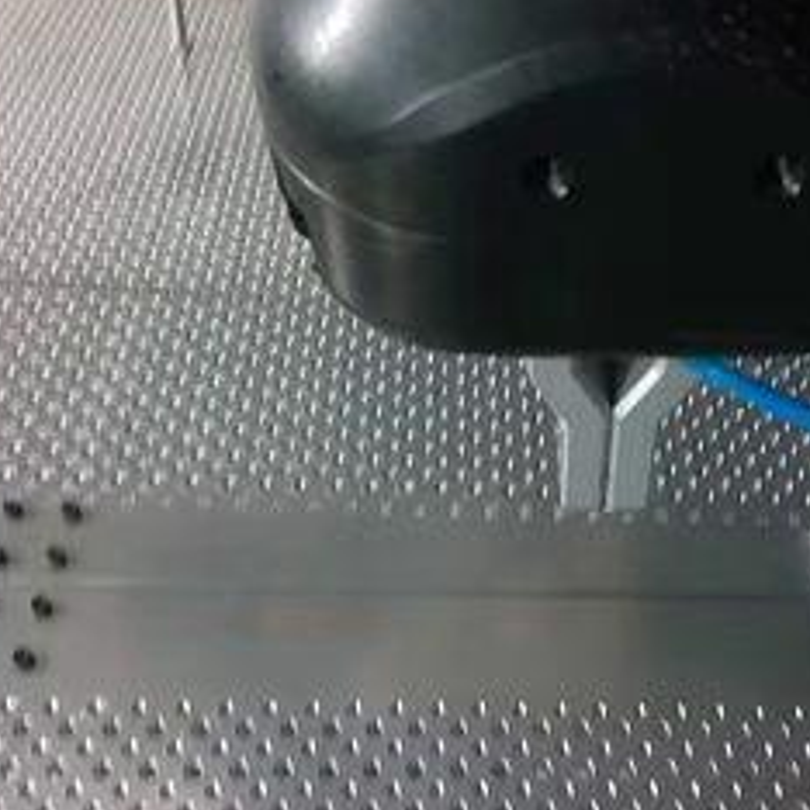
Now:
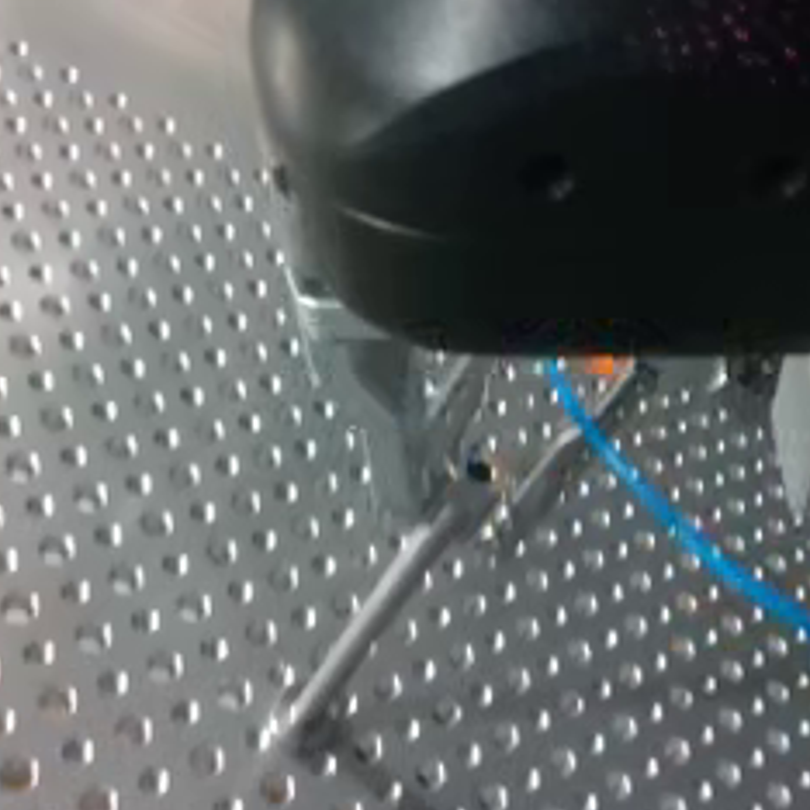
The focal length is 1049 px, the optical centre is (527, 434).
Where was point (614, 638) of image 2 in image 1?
out of view
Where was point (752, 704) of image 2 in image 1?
out of view
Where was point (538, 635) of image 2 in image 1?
out of view
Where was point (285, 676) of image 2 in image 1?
out of view
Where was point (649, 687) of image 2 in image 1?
out of view
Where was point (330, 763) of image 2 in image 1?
out of view
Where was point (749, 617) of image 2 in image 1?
out of view
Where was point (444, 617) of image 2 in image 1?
out of view
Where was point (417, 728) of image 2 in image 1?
out of view
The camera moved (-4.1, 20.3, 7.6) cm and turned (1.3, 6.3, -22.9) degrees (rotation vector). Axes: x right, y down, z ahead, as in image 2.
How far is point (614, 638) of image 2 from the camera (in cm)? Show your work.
Same point in image 1: out of view, so can't triangulate
Depth ≈ 36.4 cm
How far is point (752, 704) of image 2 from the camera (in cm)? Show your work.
Same point in image 1: out of view, so can't triangulate
Depth ≈ 37.7 cm
